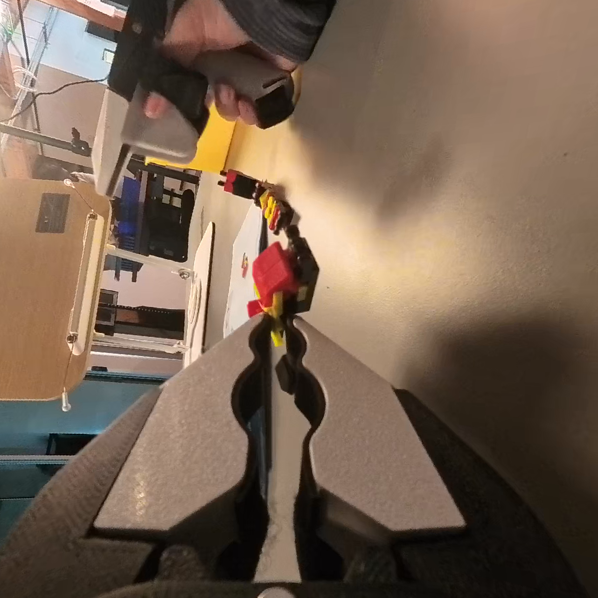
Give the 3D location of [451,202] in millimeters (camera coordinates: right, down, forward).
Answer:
(50, -30, 134)

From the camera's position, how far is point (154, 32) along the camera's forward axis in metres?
0.242

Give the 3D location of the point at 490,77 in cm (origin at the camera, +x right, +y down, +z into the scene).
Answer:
(5.8, -6.6, 13.1)

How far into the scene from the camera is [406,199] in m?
0.158

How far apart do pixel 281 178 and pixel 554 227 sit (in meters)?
0.238

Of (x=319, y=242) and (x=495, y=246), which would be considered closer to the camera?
(x=495, y=246)

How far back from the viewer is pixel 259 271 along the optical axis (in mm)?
137

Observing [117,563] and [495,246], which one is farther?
[495,246]

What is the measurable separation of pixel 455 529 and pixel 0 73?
7038mm

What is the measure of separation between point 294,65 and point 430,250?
21.8 centimetres

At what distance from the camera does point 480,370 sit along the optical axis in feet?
0.355

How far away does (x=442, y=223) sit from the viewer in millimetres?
136

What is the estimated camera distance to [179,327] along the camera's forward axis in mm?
2918

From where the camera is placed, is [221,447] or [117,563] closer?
[117,563]

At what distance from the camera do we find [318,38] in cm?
28.2

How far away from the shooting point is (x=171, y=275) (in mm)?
4956

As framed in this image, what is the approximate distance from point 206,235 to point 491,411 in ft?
1.852
